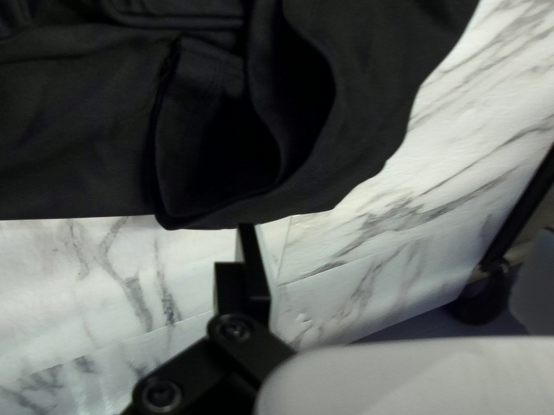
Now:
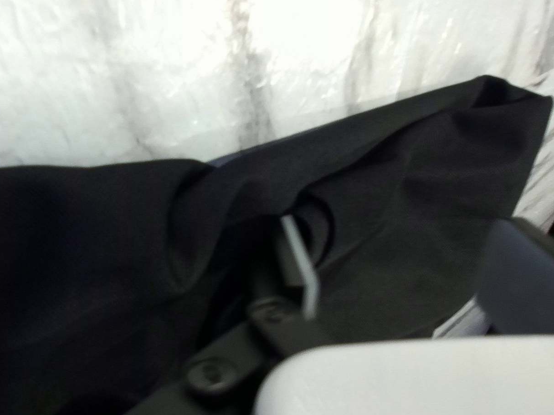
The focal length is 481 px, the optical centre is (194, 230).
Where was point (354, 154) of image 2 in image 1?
out of view
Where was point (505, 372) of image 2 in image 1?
on the gripper
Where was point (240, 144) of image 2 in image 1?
out of view
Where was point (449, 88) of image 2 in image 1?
out of view
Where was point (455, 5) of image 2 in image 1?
out of view
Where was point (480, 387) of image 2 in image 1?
on the gripper
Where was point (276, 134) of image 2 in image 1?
out of view
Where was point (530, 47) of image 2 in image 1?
out of view
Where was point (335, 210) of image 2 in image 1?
out of view
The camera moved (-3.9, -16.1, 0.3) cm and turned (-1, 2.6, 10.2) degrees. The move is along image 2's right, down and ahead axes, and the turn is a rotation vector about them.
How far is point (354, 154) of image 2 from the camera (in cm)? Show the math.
In image 1: out of view, so can't triangulate
Depth by eye: about 16.5 cm
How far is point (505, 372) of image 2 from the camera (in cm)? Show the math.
In image 1: it moves with the camera, so can't triangulate
Depth by eye: about 7.1 cm
